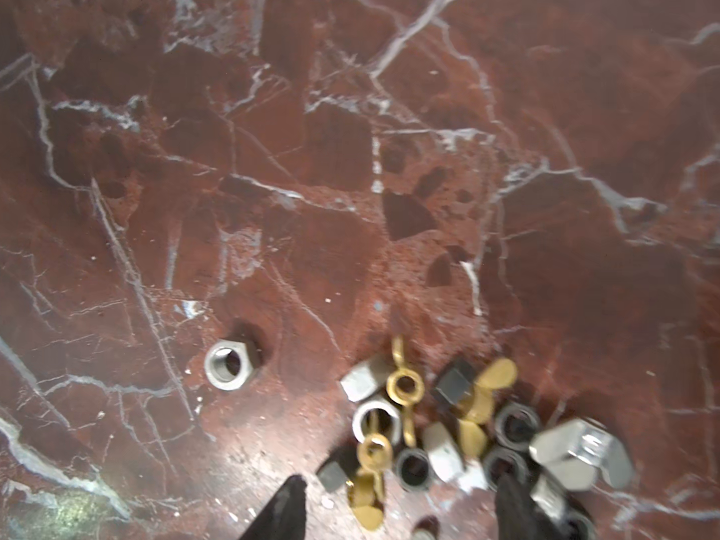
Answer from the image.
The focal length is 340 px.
(1) what's the forward distance to the silver nut at (231, 364) from the fingertips along the approach axis
(A) 45 millimeters
(B) 24 millimeters
(C) 12 millimeters
(D) 86 millimeters
Solution: D
(2) left or right of the jaws: the silver nut at (231, 364)
(A) right
(B) left
Solution: B
